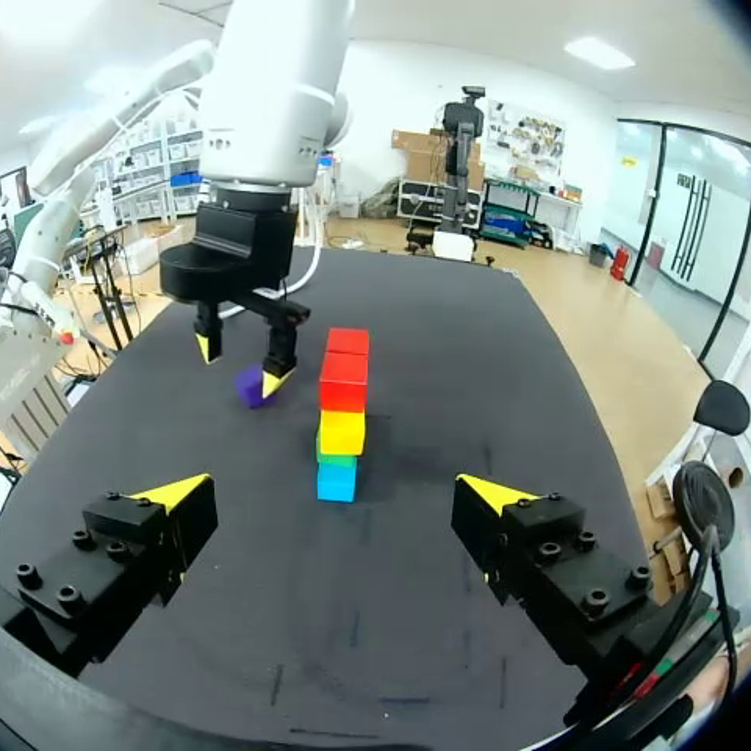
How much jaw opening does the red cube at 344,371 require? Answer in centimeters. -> 3.0 cm
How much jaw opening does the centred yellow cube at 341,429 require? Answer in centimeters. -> 3.2 cm
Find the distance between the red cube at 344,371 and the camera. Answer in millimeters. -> 221 mm
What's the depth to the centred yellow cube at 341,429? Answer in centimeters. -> 22.7 cm
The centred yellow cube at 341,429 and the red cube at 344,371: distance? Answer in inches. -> 1.6 in
